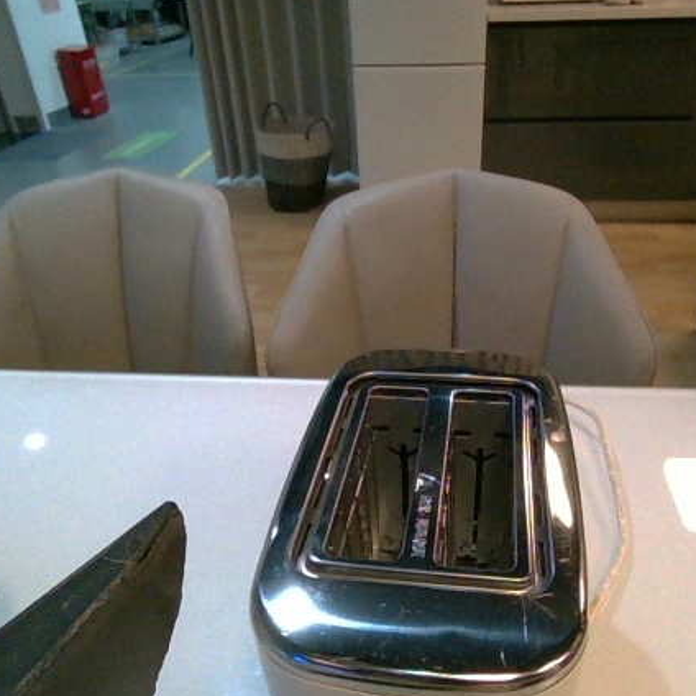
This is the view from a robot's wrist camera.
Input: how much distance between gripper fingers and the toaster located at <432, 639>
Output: 19.3 cm
